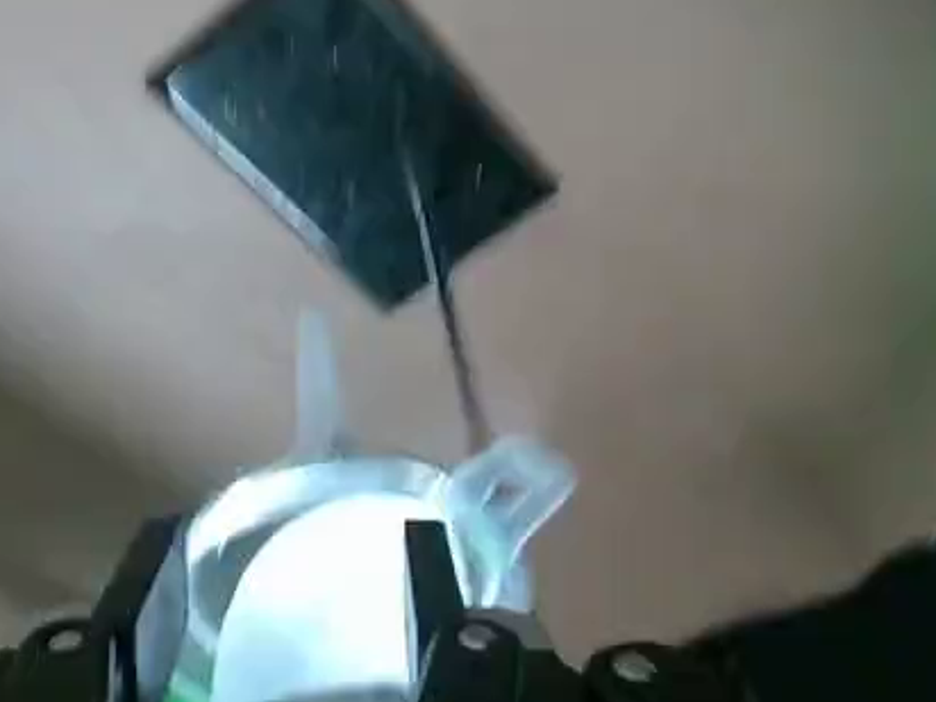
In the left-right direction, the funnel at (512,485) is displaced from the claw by 43 mm right.
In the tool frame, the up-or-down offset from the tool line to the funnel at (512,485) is 1 mm up.
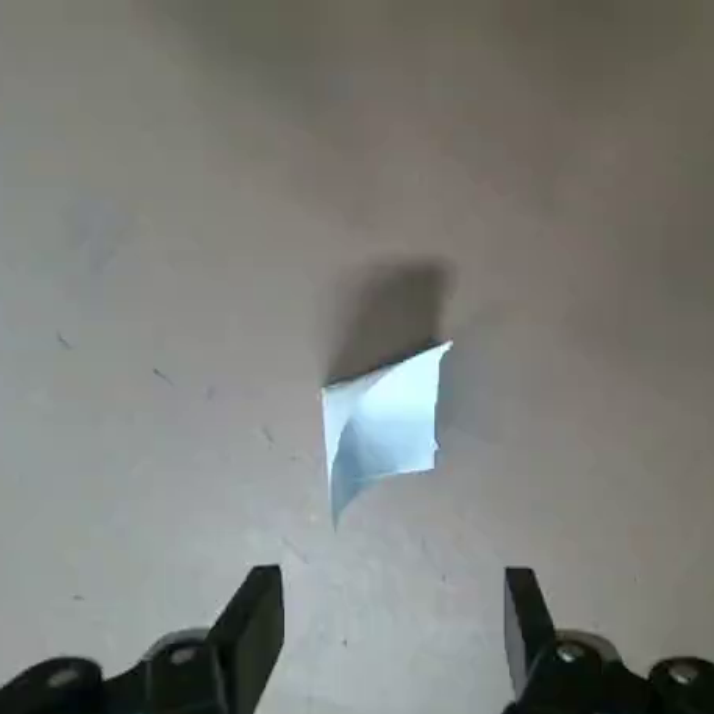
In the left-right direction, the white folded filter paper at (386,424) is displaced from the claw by 9 mm left.
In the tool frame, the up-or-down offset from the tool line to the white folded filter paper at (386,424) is 27 mm up.
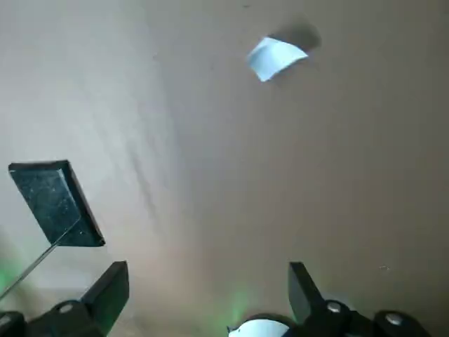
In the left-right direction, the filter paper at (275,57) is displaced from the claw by 73 mm right.
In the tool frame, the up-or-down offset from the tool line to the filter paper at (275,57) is 176 mm up.
